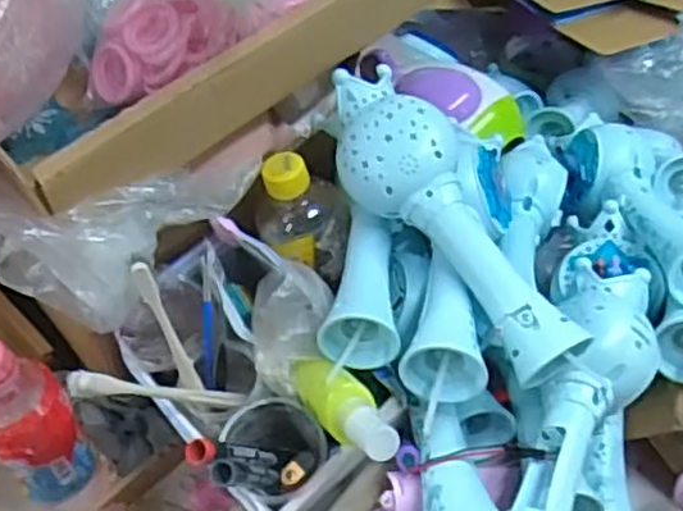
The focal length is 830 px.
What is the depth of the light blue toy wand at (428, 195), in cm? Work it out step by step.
Edge pixels: (333, 74), (585, 346)
Real size ~ 23.4 cm
Size in pixels = sqrt((585 - 333)**2 + (346 - 74)**2) = 371 px
Distance from the camera = focal length * real size / size in pixels = 830 * 23.4 / 371 = 52.4 cm
